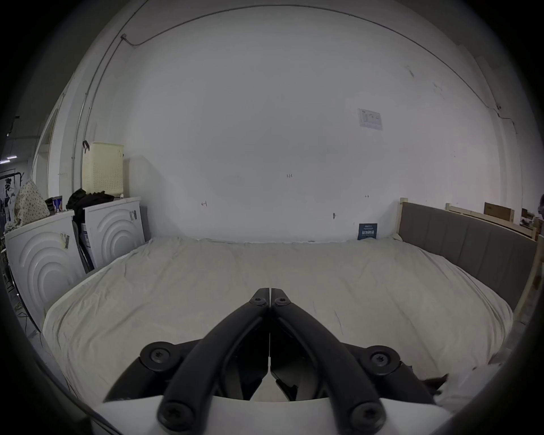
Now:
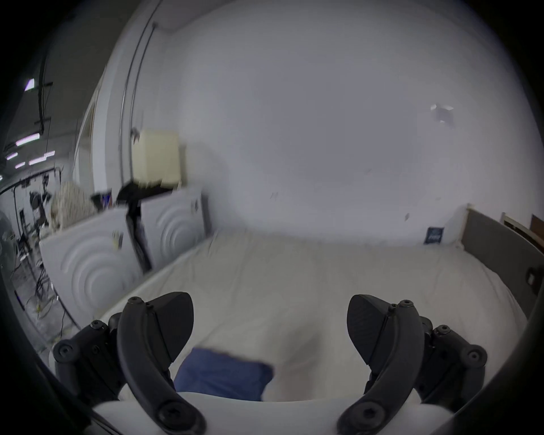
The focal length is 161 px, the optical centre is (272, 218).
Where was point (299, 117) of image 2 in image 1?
[228, 130]
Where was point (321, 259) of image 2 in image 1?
[243, 258]
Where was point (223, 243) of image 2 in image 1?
[156, 249]
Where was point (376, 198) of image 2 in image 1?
[300, 199]
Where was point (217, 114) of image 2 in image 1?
[159, 128]
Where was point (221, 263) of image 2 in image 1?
[151, 264]
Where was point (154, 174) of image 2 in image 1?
[99, 185]
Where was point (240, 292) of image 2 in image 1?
[162, 286]
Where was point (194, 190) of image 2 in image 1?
[133, 200]
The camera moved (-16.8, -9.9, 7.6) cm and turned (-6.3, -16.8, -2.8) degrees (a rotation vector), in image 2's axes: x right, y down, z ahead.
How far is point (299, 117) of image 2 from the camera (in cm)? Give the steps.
Same point in image 1: (228, 130)
Lens distortion: too large to triangulate
Depth by eye ≈ 93.8 cm
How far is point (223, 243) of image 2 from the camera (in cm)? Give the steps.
Same point in image 1: (156, 249)
Lens distortion: too large to triangulate
Depth by eye ≈ 101.6 cm
